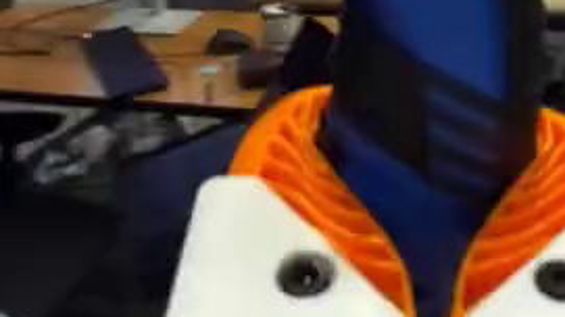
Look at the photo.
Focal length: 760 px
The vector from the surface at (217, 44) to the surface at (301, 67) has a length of 75.8 cm.
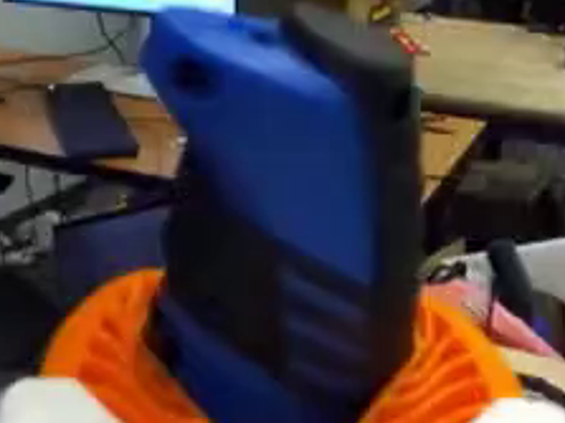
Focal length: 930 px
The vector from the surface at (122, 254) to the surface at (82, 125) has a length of 68.4 cm.
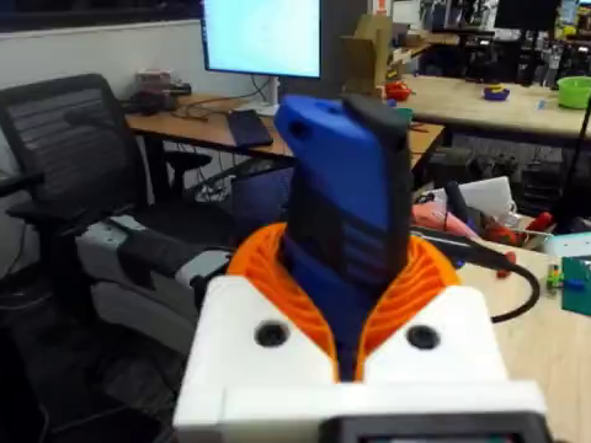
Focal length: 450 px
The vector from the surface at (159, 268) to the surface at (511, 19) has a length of 525.2 cm.
